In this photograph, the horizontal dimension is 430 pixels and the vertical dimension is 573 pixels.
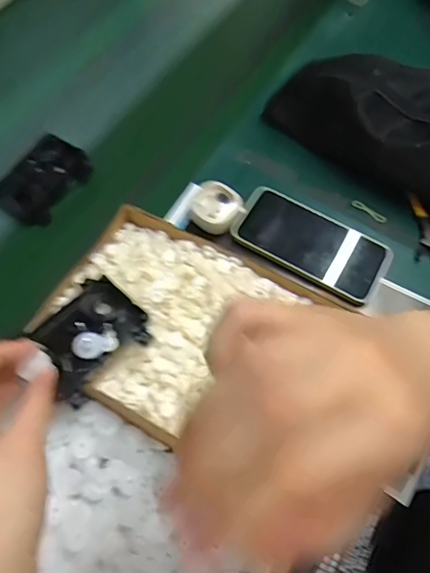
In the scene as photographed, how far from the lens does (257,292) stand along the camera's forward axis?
42.0 cm

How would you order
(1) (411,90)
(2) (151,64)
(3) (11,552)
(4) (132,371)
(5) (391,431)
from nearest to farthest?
(5) (391,431) < (3) (11,552) < (4) (132,371) < (1) (411,90) < (2) (151,64)

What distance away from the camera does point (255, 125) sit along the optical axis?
1.849ft

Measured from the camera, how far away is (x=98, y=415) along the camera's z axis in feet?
1.253

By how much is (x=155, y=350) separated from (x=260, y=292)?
110 mm

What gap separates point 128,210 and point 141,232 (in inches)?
0.97

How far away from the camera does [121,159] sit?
68.1 cm

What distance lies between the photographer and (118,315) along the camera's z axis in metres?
0.401

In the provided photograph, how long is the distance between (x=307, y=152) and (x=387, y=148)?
3.94 inches

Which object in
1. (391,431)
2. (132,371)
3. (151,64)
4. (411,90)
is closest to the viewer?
(391,431)

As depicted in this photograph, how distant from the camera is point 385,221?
50.7 cm

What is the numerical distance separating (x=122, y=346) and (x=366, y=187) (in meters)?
0.320

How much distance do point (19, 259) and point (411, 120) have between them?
2.048 feet

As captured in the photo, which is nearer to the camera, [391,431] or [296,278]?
[391,431]

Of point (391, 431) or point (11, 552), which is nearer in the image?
point (391, 431)

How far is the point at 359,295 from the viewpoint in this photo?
1.505 ft

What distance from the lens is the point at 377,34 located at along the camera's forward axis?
67.3 cm

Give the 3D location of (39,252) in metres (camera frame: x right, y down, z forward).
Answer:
(-0.296, -0.058, 0.769)

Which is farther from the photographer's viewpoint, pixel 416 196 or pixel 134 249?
pixel 416 196

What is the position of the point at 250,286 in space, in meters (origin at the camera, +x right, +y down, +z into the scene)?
(0.032, 0.000, 0.420)

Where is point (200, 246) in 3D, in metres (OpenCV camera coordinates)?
(-0.014, -0.038, 0.436)

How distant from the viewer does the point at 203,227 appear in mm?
483

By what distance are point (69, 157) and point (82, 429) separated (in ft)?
0.977
